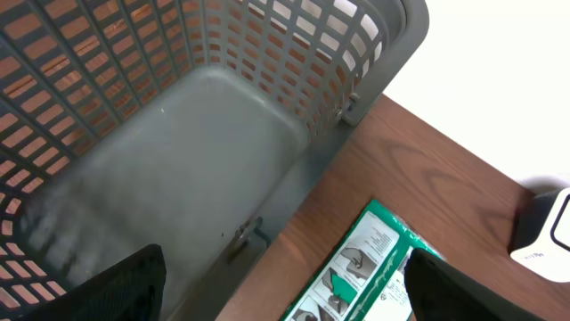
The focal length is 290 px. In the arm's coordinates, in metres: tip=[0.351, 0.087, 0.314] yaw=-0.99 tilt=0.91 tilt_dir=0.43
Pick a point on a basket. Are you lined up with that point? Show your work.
Basket: pixel (178, 134)
Spot straight below the gripper: (240, 289)
Error right in the picture ≈ -0.108 m
Error up in the picture ≈ 0.209 m
Picture right, in the arm's axes = (cos(yaw), sin(yaw)) = (cos(-0.99), sin(-0.99)) = (0.549, -0.836)
Picture up, in the arm's axes = (-sin(yaw), cos(yaw)) = (0.836, 0.549)
Move = error right × picture right + error up × picture up = -0.108 × (0.549, -0.836) + 0.209 × (0.836, 0.549) = (0.115, 0.205) m
Goal = tip + move = (0.351, 0.087) + (0.115, 0.205) = (0.466, 0.292) m
Length of the move = √(0.115² + 0.205²) = 0.235 m
Lined up (within 0.02 m)? 0.235 ≥ 0.02, so no
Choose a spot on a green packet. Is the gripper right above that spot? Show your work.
Green packet: pixel (365, 262)
Spot straight below the gripper: (240, 289)
Error right in the picture ≈ 0.171 m
Error up in the picture ≈ 0.037 m
Picture right, in the arm's axes = (cos(yaw), sin(yaw)) = (cos(-0.99), sin(-0.99)) = (0.549, -0.836)
Picture up, in the arm's axes = (-sin(yaw), cos(yaw)) = (0.836, 0.549)
Move = error right × picture right + error up × picture up = 0.171 × (0.549, -0.836) + 0.037 × (0.836, 0.549) = (0.125, -0.123) m
Goal = tip + move = (0.351, 0.087) + (0.125, -0.123) = (0.476, -0.036) m
Length of the move = √(0.125² + (-0.123)²) = 0.175 m
Lined up (within 0.02 m)? 0.175 ≥ 0.02, so no
